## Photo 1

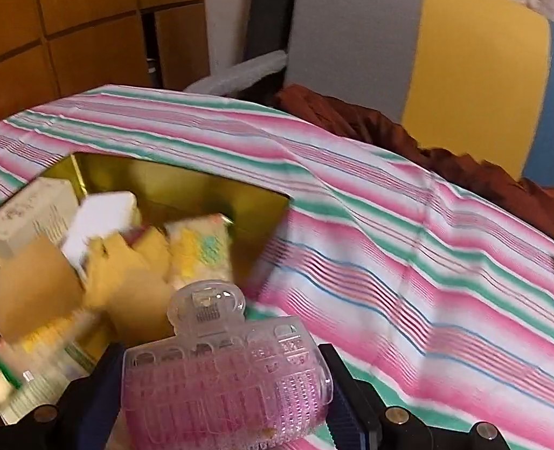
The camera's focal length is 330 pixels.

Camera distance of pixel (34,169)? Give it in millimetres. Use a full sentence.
Seen from the camera, pixel (34,169) lies at a depth of 390 millimetres.

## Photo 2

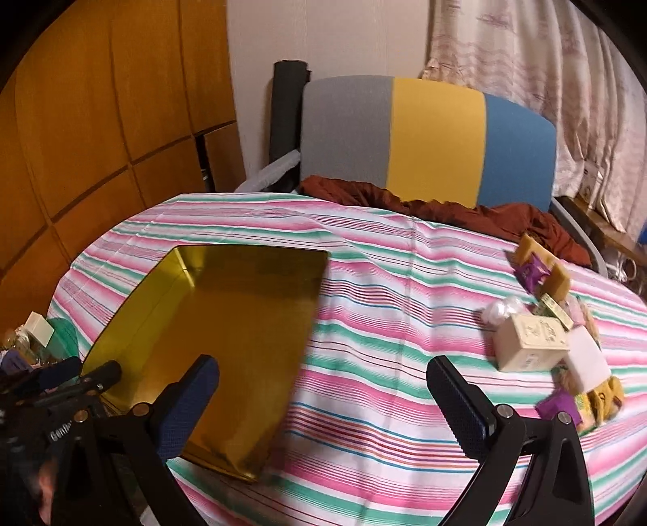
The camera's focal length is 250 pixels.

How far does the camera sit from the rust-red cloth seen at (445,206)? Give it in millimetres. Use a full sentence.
Seen from the camera, the rust-red cloth seen at (445,206) lies at a depth of 455 millimetres.

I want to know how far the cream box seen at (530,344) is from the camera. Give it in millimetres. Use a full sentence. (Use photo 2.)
The scene depth at the cream box seen at (530,344) is 189 millimetres.

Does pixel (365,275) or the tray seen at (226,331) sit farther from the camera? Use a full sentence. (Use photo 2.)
As for pixel (365,275) and the tray seen at (226,331), the farther away is pixel (365,275).

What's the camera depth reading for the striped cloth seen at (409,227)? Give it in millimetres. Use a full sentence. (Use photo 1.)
The estimated depth of the striped cloth seen at (409,227) from the camera is 317 millimetres.

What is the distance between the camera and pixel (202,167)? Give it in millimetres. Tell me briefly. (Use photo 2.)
Pixel (202,167) sits 1034 millimetres from the camera.

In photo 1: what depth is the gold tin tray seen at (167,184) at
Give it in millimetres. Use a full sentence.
The camera sees the gold tin tray seen at (167,184) at a depth of 308 millimetres.

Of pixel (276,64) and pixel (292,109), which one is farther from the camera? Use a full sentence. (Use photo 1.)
When pixel (292,109) and pixel (276,64) are compared by camera distance, the farther is pixel (276,64).

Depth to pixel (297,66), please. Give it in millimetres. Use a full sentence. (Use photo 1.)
Seen from the camera, pixel (297,66) lies at a depth of 918 millimetres.

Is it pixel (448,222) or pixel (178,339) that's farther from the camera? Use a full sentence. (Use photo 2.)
Between pixel (448,222) and pixel (178,339), the more distant from the lens is pixel (448,222).

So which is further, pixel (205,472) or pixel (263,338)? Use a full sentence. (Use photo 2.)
As for pixel (205,472) and pixel (263,338), the farther away is pixel (263,338).

